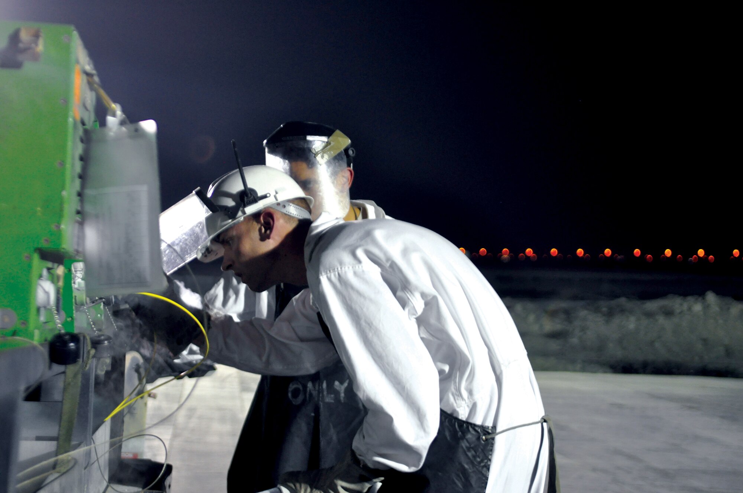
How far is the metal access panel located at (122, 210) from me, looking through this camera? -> 1.803 m.
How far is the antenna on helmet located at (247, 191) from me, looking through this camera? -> 2.298 m.
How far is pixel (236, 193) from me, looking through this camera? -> 2.346 m.
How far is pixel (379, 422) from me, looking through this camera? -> 1.807 m.
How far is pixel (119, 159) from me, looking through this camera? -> 1.843 m.
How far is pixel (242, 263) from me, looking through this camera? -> 2.328 m.
